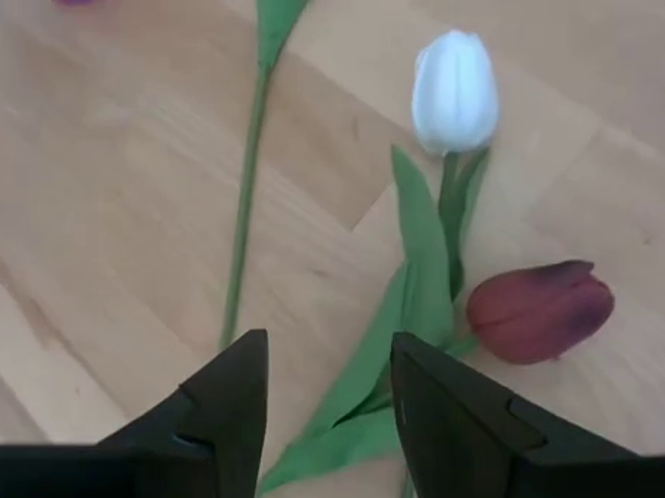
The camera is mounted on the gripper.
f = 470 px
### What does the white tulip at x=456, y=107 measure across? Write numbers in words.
Three centimetres.

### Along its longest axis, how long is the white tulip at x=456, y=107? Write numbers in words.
Four centimetres.

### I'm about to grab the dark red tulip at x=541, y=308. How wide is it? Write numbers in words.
Three centimetres.

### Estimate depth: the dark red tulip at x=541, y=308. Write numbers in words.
Sixteen centimetres.

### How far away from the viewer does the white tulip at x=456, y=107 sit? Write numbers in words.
Seventeen centimetres.

